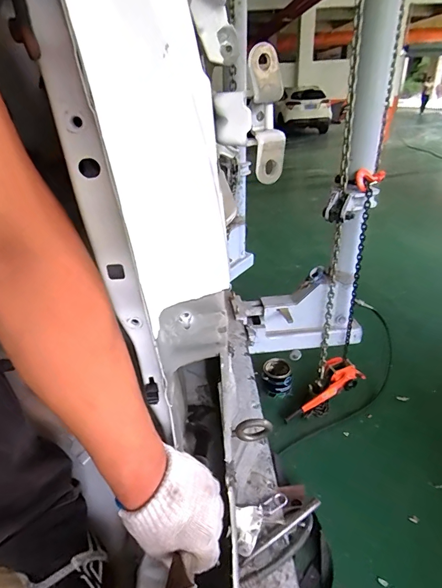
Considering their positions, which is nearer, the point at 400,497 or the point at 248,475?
the point at 248,475

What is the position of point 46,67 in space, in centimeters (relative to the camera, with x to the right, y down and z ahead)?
(-11.4, -14.8, 23.5)

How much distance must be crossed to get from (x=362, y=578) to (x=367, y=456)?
47.4cm

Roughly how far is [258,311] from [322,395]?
542 mm

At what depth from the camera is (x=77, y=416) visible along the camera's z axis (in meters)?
0.31

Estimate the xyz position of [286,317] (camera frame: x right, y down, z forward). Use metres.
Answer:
(0.316, 0.115, 1.738)

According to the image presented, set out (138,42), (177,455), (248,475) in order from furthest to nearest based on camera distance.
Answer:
(248,475)
(177,455)
(138,42)

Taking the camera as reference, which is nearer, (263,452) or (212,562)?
(212,562)

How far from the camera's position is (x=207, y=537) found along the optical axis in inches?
13.50

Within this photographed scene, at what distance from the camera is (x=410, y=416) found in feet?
5.96

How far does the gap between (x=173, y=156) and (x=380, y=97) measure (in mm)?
1592

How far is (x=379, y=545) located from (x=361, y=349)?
0.94 metres

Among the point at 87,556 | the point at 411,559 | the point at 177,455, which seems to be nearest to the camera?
the point at 177,455

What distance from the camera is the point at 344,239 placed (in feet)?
5.14

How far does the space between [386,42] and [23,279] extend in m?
1.66

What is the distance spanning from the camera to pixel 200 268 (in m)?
0.38

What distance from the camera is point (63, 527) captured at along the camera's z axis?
49.9 centimetres

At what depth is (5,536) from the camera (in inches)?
17.85

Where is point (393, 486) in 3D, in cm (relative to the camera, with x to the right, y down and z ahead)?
(71.8, 80.1, 149.3)

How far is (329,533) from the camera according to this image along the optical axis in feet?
4.54

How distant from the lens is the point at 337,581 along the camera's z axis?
1287 mm

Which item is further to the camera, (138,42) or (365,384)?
(365,384)

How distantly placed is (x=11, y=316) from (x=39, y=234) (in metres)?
0.07
